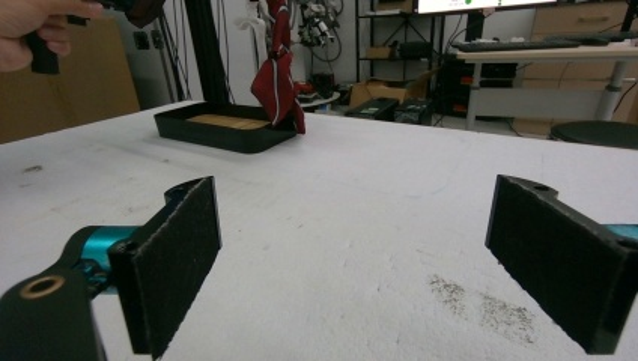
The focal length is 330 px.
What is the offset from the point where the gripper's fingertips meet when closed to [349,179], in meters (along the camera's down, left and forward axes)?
(-0.007, -0.020, 0.196)

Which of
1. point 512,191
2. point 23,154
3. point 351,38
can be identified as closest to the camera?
point 512,191

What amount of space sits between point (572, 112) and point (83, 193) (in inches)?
78.38

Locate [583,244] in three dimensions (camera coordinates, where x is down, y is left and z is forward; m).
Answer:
(0.014, -0.055, 0.068)

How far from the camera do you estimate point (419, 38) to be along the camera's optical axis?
3057mm

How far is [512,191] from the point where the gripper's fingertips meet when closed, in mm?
50

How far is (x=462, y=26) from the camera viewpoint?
274.7 cm

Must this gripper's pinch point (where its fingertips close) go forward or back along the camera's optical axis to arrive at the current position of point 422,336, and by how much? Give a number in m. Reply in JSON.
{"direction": "forward", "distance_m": 0.040}

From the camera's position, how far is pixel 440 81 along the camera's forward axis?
2.715 meters

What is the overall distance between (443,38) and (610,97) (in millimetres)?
1675

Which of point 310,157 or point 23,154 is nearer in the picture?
point 310,157

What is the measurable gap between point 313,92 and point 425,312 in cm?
310.1

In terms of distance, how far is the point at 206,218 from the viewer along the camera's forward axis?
0.096 m

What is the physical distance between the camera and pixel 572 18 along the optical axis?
1.920 m

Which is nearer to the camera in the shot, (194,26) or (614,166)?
(614,166)

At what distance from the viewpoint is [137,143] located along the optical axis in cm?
44.6

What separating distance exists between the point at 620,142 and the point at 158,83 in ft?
7.713

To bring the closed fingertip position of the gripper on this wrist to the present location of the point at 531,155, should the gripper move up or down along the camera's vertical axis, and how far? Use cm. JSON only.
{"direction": "up", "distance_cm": 3.2}

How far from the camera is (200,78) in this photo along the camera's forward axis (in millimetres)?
1365

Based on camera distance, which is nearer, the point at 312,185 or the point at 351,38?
the point at 312,185

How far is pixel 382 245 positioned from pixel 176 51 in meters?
1.496

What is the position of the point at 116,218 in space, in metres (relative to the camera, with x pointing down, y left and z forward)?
(0.032, 0.165, 0.266)

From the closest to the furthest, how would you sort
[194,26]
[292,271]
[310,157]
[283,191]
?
[292,271], [283,191], [310,157], [194,26]

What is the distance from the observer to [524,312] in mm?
162

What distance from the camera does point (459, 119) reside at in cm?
271.9

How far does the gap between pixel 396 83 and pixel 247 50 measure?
1.289 metres

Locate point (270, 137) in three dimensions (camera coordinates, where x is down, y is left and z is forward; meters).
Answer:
(-0.051, 0.059, 0.394)
